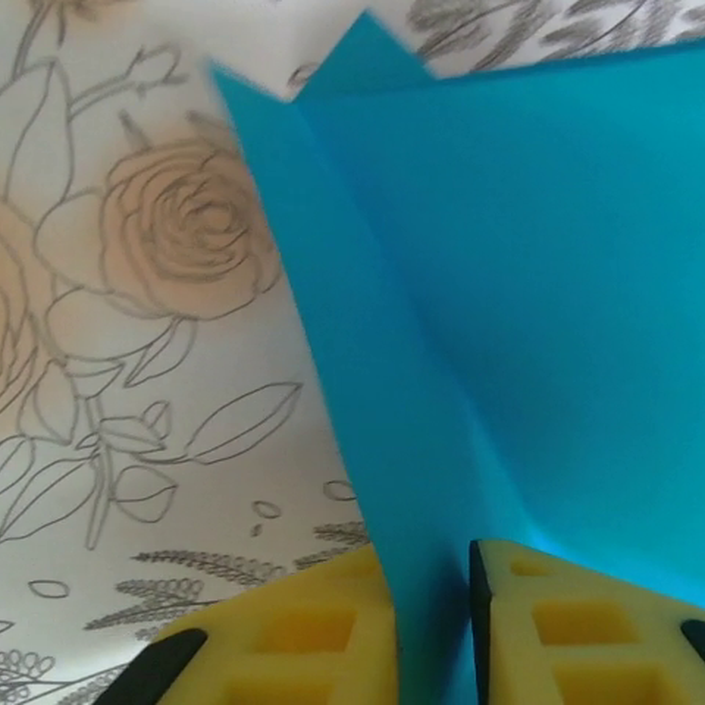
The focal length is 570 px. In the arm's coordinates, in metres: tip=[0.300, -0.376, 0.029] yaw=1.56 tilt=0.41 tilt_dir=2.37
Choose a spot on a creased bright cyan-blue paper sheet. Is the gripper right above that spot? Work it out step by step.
Creased bright cyan-blue paper sheet: at (583, 278)
Spot straight below the gripper: (444, 562)
Error right in the image ~ 0.030 m
Error up in the image ~ 0.045 m
Image right, in the arm's axes = (cos(yaw), sin(yaw)) = (cos(1.56), sin(1.56)) = (0.011, 1.000)
Image up, in the arm's axes = (-sin(yaw), cos(yaw)) = (-1.000, 0.011)
Move = error right * image right + error up * image up = 0.030 * (0.011, 1.000) + 0.045 * (-1.000, 0.011) = (-0.045, 0.030) m
Goal = tip + move = (0.300, -0.376) + (-0.045, 0.030) = (0.255, -0.346) m
Length of the move = sqrt((-0.045)**2 + 0.030**2) = 0.054 m
Lined up (within 0.02 m)? 0.054 >= 0.02, so no
